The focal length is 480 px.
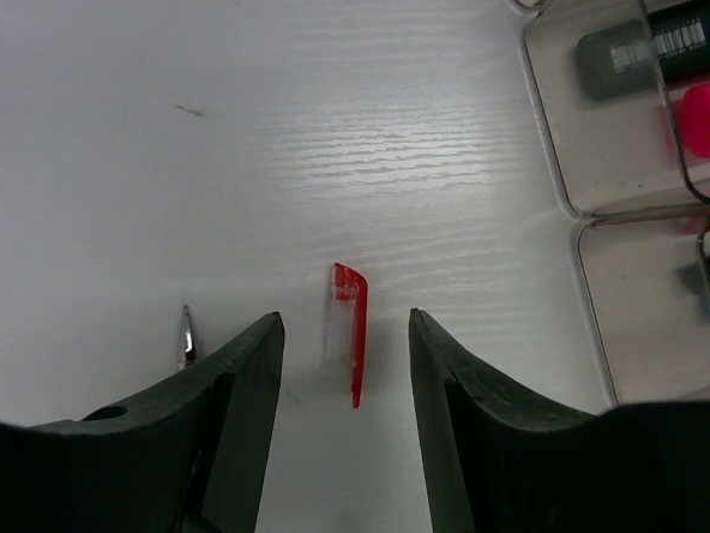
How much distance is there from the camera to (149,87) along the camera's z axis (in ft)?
0.534

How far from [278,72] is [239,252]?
0.213ft

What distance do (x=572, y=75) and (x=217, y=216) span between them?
0.137 meters

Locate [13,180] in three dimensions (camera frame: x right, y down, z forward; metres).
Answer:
(-0.115, -0.029, 0.160)

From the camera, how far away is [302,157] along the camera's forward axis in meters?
0.167

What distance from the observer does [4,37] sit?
0.520ft

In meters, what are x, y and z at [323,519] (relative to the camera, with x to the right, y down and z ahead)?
(-0.011, 0.091, 0.171)

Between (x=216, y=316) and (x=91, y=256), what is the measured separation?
47mm

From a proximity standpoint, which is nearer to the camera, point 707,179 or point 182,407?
point 182,407

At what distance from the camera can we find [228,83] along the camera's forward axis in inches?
6.49

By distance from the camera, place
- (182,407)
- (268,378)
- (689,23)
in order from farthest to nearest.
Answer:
(689,23), (268,378), (182,407)

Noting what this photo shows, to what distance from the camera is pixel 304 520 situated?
0.559ft

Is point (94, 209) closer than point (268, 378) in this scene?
No

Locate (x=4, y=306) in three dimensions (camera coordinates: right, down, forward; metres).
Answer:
(-0.119, 0.014, 0.161)

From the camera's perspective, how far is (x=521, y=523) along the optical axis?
0.055 meters

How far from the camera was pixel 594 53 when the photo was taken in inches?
6.48

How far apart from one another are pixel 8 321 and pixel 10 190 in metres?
0.044

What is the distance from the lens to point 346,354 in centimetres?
17.0

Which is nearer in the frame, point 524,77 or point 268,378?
point 268,378

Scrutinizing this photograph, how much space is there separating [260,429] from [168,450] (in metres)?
0.057

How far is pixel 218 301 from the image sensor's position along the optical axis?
16.6 cm

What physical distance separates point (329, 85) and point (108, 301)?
10.7 cm

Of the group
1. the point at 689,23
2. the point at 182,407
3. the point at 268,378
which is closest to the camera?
the point at 182,407
